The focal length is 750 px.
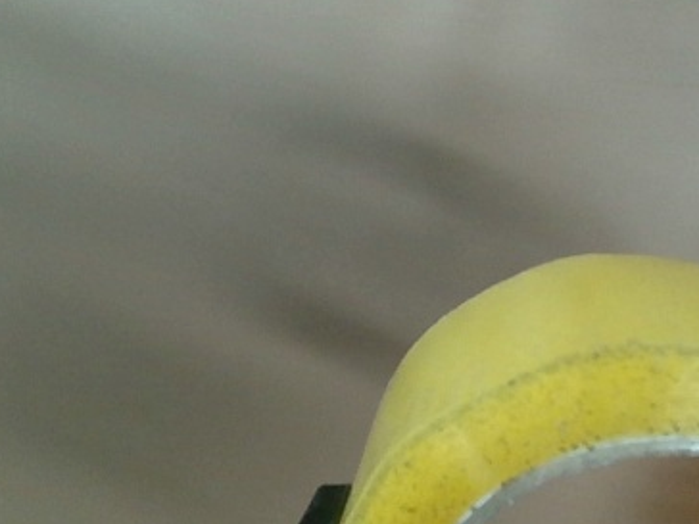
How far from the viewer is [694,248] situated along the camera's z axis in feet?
1.032

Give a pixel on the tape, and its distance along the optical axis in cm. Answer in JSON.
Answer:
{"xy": [671, 405], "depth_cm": 10.4}

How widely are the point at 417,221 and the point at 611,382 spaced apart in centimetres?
25.3

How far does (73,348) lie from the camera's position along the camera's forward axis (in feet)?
1.393

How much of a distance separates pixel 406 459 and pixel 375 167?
0.255 metres

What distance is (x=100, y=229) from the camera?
1.335ft

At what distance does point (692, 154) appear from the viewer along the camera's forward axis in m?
0.309

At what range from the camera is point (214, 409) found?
0.406m

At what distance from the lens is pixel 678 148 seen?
1.021ft

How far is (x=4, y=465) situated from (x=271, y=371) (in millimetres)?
178

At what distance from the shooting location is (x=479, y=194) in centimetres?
34.3

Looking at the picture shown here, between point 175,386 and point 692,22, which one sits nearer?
point 692,22

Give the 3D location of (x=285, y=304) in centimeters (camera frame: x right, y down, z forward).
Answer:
(-3.1, 2.1, 38.3)

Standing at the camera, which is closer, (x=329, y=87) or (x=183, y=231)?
(x=329, y=87)

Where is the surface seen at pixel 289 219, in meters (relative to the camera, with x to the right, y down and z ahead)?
(-0.029, -0.021, 0.375)

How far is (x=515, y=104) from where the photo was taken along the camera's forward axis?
33.2cm

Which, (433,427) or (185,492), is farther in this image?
(185,492)

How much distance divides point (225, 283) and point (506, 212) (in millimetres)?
148
